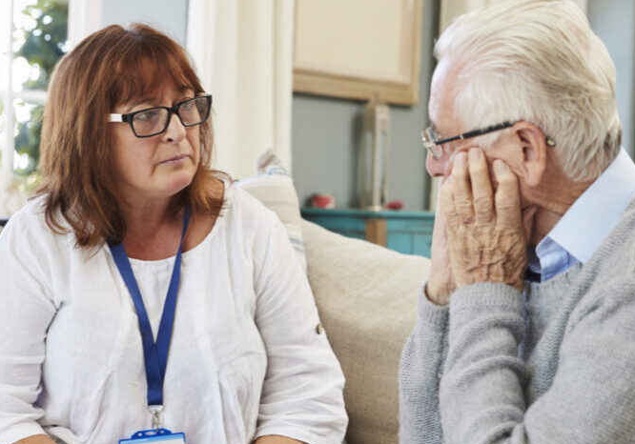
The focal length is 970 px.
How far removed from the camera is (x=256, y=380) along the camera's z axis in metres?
1.63

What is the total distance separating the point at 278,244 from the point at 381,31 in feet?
9.54

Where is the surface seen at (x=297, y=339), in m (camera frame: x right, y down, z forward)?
(-0.04, 0.21, 1.69)

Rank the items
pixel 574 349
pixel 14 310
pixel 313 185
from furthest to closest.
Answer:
pixel 313 185 → pixel 14 310 → pixel 574 349

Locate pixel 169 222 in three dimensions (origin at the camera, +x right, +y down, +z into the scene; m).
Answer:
(-0.26, 0.00, 1.71)

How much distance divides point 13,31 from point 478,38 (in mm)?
2729

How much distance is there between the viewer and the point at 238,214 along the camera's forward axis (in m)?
1.73

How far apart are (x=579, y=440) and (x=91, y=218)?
919 mm

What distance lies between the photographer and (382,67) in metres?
4.49

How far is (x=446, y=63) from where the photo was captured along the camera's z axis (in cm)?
127

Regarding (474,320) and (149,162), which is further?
(149,162)

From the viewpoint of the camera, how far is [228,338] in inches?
63.0

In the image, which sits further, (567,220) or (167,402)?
(167,402)

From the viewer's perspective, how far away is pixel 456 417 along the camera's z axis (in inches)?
43.9

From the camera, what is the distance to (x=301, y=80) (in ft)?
13.5

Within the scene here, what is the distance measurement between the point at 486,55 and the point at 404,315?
0.94m

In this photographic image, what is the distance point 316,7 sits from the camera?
417 cm

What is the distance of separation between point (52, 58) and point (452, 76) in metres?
2.68

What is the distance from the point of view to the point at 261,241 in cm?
172

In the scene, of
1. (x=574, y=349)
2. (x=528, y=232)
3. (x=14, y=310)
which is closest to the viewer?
(x=574, y=349)

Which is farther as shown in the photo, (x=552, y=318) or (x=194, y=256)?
(x=194, y=256)

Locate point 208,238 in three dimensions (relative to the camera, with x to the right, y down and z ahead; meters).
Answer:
(-0.19, 0.03, 1.67)

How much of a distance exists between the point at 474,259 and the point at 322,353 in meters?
0.56
